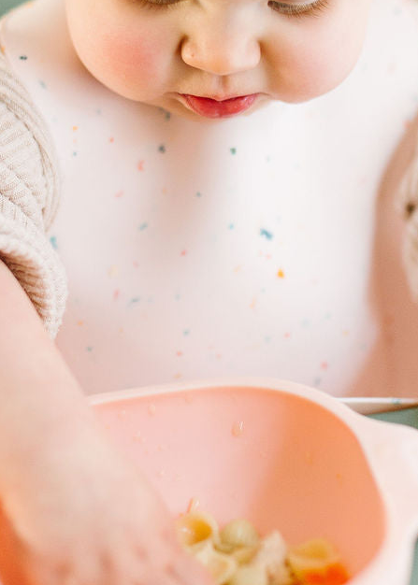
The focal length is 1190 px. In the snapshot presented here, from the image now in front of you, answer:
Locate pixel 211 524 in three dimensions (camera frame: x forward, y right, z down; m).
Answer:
(0.52, 0.00, 0.10)

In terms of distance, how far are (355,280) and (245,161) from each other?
11 centimetres

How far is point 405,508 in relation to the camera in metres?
0.42

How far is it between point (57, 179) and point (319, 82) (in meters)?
0.17

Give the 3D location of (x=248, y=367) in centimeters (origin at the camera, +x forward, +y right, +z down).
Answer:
(76, 2, 5)

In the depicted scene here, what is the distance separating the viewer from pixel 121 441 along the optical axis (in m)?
0.52

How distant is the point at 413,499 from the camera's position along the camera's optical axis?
0.42 meters

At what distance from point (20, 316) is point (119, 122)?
21 cm

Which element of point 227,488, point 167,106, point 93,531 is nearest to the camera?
point 93,531

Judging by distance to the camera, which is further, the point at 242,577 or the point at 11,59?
the point at 11,59

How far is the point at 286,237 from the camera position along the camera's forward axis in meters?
0.75

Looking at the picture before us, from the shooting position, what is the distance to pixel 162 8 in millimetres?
542

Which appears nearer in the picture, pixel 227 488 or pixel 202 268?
pixel 227 488

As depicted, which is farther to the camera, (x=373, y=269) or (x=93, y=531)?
(x=373, y=269)

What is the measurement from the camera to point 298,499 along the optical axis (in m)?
0.52

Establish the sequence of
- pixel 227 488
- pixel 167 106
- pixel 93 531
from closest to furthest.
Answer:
1. pixel 93 531
2. pixel 227 488
3. pixel 167 106

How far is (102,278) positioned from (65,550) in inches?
11.6

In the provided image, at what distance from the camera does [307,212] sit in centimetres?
75

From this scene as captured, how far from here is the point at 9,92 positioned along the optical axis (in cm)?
65

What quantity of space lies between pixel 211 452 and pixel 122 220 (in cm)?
21

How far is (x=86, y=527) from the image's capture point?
438 millimetres

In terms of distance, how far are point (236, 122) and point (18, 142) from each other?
0.14 metres

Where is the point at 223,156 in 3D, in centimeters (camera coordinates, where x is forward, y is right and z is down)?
(72, 1, -8)
